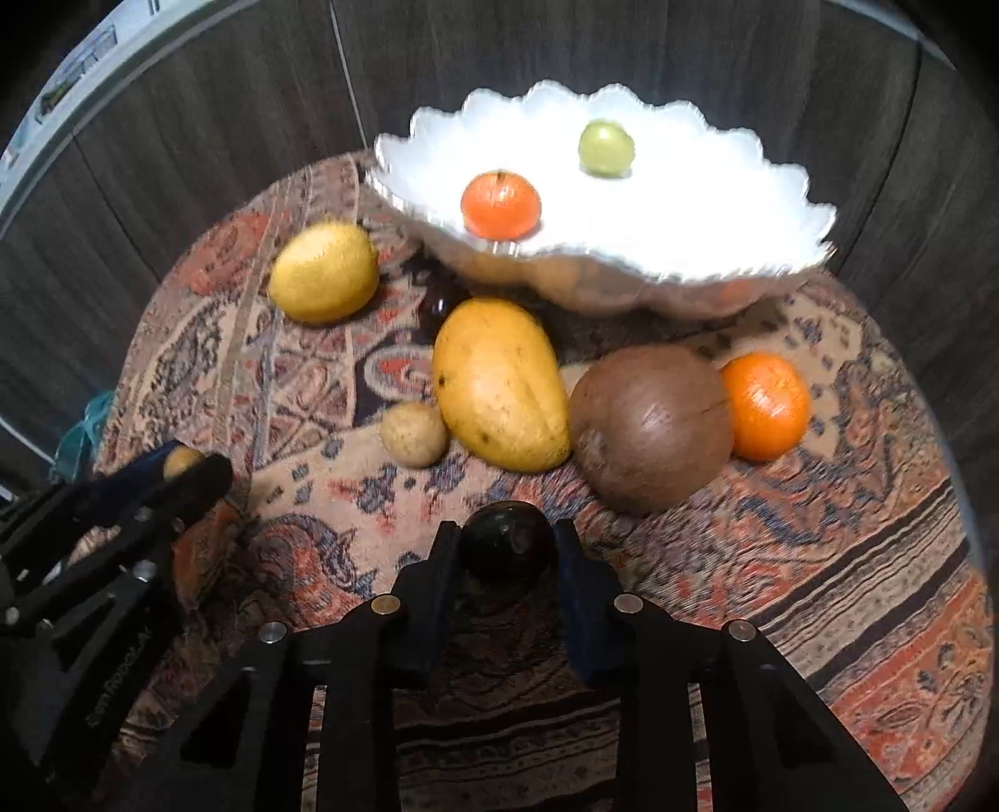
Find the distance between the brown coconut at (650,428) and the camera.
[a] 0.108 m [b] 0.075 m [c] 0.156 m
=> [a] 0.108 m
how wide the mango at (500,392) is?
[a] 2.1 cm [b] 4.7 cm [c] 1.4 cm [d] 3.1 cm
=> [b] 4.7 cm
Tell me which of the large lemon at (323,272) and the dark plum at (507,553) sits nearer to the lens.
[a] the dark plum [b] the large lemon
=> [a] the dark plum
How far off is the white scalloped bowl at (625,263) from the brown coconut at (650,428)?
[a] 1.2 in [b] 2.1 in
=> [b] 2.1 in
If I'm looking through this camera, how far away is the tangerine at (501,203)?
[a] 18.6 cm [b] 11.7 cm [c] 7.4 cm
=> [a] 18.6 cm
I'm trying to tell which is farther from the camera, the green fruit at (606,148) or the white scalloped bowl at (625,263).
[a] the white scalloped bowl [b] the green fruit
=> [b] the green fruit
